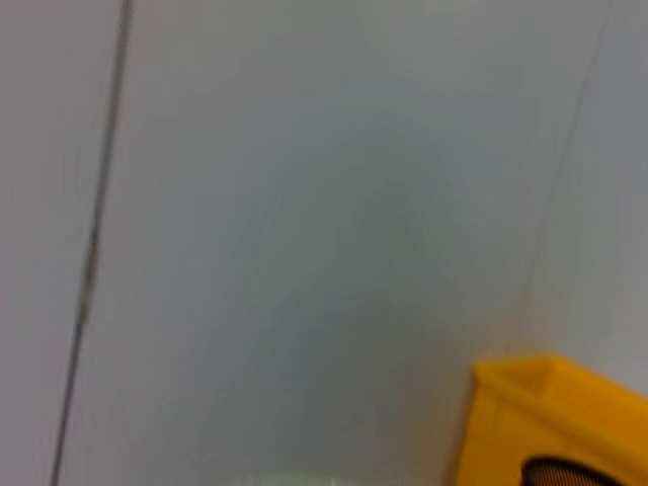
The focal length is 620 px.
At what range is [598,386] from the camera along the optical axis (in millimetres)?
590

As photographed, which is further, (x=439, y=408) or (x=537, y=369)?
(x=537, y=369)

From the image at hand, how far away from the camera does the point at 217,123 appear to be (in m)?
0.32

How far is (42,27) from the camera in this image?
0.26m

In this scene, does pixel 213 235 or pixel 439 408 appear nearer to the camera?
pixel 213 235

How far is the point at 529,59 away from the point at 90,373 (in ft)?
1.20

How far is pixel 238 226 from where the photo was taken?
34.2cm

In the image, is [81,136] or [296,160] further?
[296,160]

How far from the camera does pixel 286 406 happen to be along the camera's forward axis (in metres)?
0.41

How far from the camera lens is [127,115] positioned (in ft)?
0.94

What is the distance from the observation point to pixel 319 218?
1.230 feet

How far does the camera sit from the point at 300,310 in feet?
1.27

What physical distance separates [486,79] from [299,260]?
0.618 feet

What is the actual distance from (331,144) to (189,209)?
95 mm

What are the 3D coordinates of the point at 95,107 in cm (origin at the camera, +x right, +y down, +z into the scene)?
(-9.9, -6.2, 27.9)

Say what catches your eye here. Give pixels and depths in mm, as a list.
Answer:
- trash can [537, 415]: 496 mm

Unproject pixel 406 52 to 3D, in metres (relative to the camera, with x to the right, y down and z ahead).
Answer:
(0.055, -0.118, 0.378)

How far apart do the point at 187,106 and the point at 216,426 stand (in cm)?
19.2
